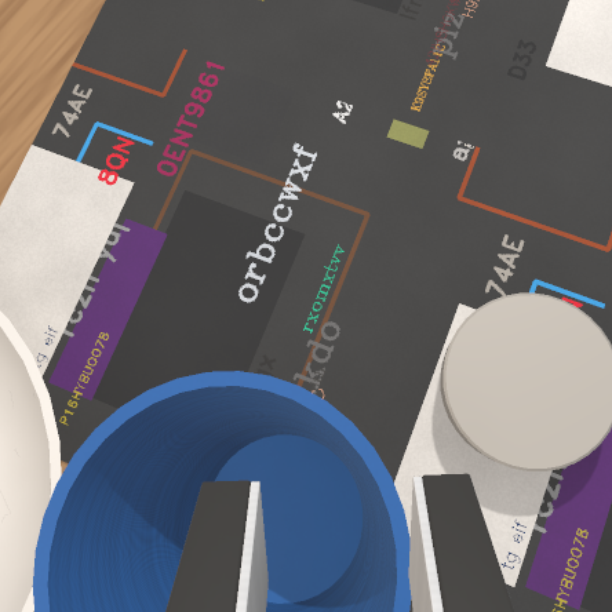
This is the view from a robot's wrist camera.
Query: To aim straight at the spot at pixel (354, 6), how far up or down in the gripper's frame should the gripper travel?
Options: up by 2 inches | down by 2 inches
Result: up by 2 inches
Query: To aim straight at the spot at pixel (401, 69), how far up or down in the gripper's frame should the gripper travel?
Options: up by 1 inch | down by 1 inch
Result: up by 1 inch
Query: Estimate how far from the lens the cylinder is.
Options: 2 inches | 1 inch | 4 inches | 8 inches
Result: 8 inches
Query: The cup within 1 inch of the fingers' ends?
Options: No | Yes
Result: No
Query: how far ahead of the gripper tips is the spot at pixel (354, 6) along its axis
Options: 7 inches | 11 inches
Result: 7 inches
